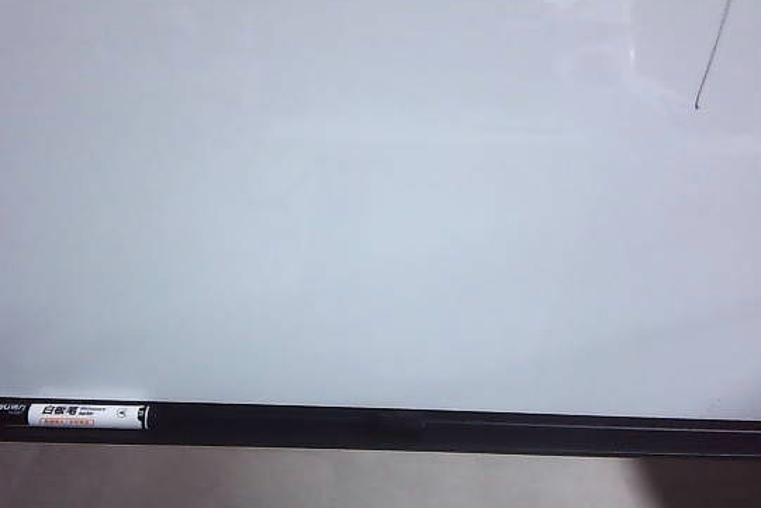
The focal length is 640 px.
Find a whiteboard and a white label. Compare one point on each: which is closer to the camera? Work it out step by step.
Whiteboard: pixel (369, 187), depth ~ 37.0 cm
White label: pixel (65, 415), depth ~ 42.9 cm
Compare the depths: 37.0 < 42.9
Closer: whiteboard
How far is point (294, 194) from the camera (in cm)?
37.1
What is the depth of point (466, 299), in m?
0.411
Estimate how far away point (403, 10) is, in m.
0.320
